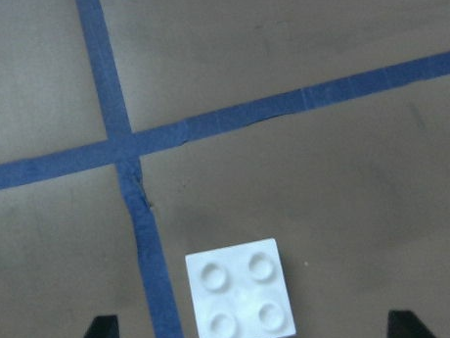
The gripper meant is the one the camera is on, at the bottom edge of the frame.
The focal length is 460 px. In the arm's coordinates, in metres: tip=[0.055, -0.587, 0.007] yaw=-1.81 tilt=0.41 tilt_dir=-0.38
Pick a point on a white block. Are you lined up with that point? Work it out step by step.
White block: at (242, 309)
Where the gripper would land: (250, 325)
Error right in the picture ≈ -0.004 m
Error up in the picture ≈ 0.005 m
Picture right, in the arm's axes = (cos(yaw), sin(yaw)) = (cos(-1.81), sin(-1.81)) = (-0.237, -0.972)
Picture up, in the arm's axes = (-sin(yaw), cos(yaw)) = (0.972, -0.237)
Move = error right × picture right + error up × picture up = -0.004 × (-0.237, -0.972) + 0.005 × (0.972, -0.237) = (0.006, 0.003) m
New position = tip + move = (0.055, -0.587) + (0.006, 0.003) = (0.061, -0.584) m
Length of the move = √(0.006² + 0.003²) = 0.007 m
Lined up (within 0.02 m)? 0.007 < 0.02, so yes
